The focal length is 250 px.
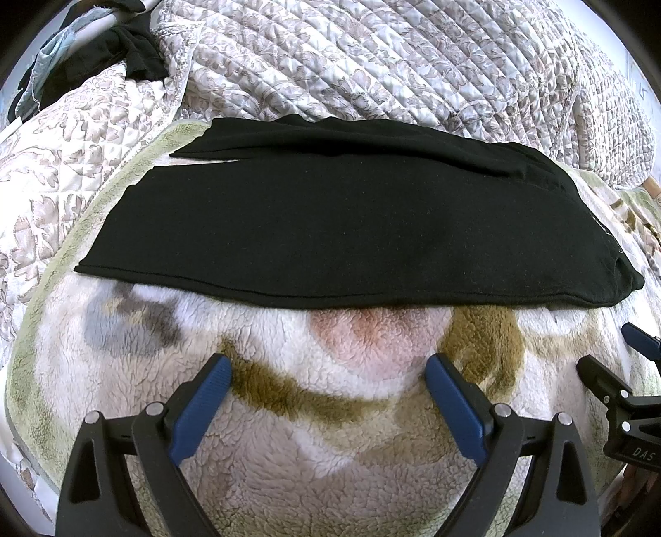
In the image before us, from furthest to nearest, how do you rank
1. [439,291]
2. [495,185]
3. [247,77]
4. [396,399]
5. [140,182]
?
1. [247,77]
2. [495,185]
3. [140,182]
4. [439,291]
5. [396,399]

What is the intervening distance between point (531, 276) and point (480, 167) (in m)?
0.171

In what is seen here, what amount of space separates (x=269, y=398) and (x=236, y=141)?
0.881 feet

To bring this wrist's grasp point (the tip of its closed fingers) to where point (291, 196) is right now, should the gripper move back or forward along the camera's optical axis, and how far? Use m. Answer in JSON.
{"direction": "forward", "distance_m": 0.050}

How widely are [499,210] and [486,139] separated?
31.9 cm

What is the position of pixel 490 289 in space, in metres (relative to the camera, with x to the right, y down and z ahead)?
(0.093, 0.004, 0.123)

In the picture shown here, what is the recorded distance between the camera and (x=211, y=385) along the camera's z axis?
0.279ft

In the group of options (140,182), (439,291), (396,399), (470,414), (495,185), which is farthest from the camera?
(495,185)

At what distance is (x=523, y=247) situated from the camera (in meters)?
0.145

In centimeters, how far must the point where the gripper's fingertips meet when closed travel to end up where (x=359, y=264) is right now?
5.0

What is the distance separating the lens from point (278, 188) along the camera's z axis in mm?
188

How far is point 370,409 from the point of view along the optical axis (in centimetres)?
9.7

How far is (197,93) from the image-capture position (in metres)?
0.296

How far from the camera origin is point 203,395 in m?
0.078

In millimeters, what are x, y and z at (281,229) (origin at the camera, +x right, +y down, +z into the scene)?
(-29, -34, 157)

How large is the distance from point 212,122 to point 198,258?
12.26 inches

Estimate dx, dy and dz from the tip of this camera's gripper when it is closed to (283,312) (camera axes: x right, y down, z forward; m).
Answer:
(-0.023, -0.020, 0.001)

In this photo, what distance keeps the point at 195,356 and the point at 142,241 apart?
10.3 centimetres

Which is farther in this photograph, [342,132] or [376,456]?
[342,132]

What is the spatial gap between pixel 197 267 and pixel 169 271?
20 mm

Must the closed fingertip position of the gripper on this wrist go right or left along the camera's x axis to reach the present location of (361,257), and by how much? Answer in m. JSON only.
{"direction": "right", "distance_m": 0.020}

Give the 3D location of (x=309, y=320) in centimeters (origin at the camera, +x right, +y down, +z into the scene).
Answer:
(-0.9, 1.9, 12.8)

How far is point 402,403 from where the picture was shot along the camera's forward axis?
0.320 ft

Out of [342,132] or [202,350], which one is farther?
[342,132]

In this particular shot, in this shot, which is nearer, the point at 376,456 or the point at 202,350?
the point at 376,456

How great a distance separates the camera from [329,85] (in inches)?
12.22

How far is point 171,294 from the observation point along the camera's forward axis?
0.419 ft
